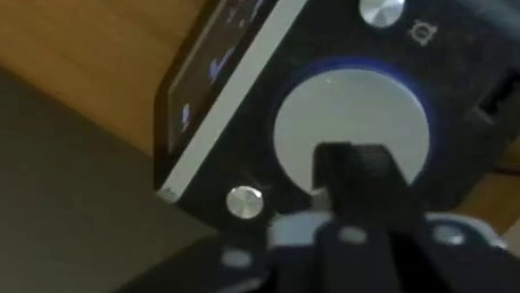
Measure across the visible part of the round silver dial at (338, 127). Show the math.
Actual size ≈ 3.7 cm
Edge pixels: (273, 134), (427, 119)
Apparent size = √((427 - 273)² + (134 - 119)²) = 155 px
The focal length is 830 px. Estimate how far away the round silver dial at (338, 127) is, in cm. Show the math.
Distance from the camera = focal length · actual size / apparent size = 830 · 3.7 / 155 = 19.8 cm
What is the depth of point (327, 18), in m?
0.194
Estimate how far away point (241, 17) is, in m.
0.218
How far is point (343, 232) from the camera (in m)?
0.128
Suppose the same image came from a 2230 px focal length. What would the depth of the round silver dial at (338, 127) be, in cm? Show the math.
Distance from the camera = focal length · actual size / apparent size = 2230 · 3.7 / 155 = 53.2 cm
